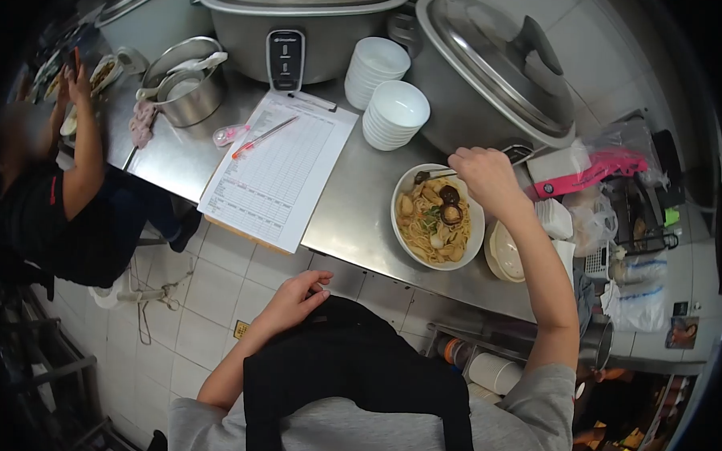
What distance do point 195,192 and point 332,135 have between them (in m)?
0.30

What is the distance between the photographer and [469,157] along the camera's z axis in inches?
11.72

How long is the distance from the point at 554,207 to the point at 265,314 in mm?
735

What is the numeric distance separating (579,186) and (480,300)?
1.413 ft

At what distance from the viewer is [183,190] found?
392 mm

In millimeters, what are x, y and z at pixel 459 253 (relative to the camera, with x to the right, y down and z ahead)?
(197, 55, 463)

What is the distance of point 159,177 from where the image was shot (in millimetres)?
382

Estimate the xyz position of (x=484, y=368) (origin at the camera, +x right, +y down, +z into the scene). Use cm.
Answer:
(47.6, 54.3, 74.0)

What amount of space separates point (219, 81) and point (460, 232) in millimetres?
610

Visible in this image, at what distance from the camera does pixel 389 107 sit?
41.2cm

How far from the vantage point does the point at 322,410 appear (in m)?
0.17

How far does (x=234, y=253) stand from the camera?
1.13m

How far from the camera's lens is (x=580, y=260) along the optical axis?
0.64 metres

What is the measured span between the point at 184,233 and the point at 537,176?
150.3 centimetres

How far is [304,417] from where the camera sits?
0.16 m

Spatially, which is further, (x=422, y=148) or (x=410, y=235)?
(x=422, y=148)

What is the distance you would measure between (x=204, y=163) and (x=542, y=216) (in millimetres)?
851

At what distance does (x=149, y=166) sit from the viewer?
0.38 metres

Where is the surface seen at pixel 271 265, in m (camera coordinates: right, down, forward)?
(-0.452, 0.197, 1.177)
